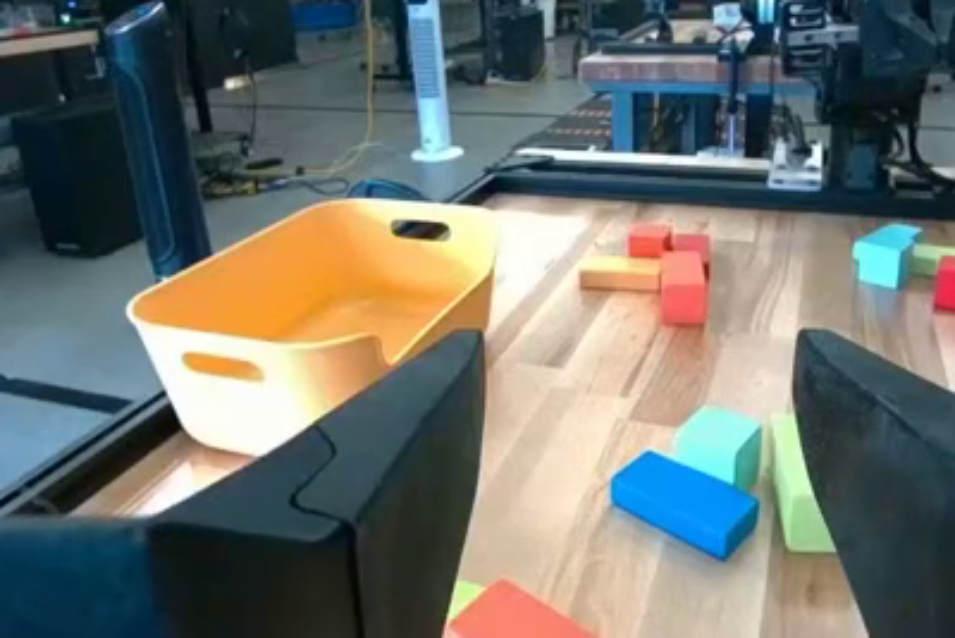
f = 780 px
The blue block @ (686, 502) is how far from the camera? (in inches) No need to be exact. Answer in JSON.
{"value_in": 13}
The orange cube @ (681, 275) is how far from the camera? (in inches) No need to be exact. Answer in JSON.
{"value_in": 21}
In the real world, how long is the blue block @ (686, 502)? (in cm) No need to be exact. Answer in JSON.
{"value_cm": 6}
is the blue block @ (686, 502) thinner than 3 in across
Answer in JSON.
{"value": true}
